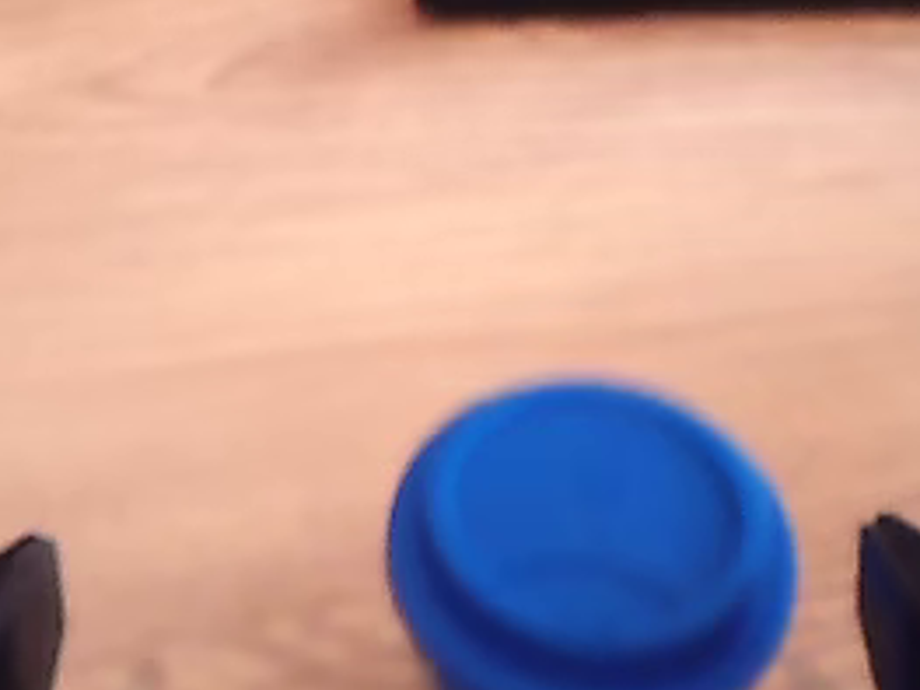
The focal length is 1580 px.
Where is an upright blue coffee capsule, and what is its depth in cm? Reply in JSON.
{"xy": [589, 604], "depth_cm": 12.6}
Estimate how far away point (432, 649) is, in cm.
12.7
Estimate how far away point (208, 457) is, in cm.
19.1
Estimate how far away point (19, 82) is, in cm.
24.8
